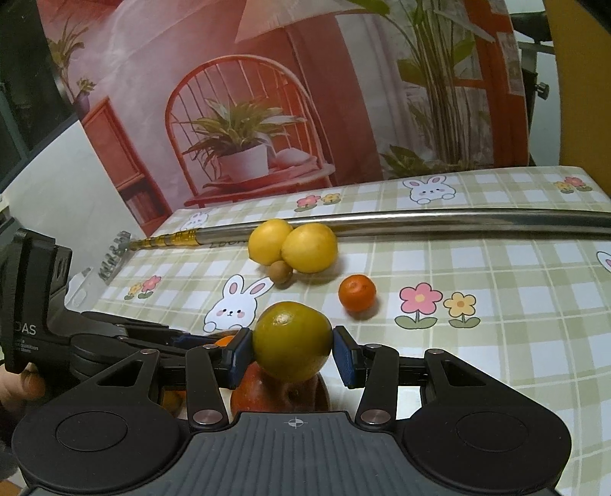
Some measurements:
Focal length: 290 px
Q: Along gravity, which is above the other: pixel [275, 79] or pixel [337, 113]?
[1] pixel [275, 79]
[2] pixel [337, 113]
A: 1
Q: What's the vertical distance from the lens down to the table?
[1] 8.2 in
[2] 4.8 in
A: 1
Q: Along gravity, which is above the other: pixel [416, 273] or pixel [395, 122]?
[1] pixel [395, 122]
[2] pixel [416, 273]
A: 1
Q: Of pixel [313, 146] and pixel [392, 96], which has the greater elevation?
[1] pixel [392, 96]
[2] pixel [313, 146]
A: 1
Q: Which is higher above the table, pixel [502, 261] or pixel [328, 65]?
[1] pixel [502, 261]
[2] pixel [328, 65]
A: 2
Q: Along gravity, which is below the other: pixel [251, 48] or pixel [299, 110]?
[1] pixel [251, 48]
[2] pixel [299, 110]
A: 2
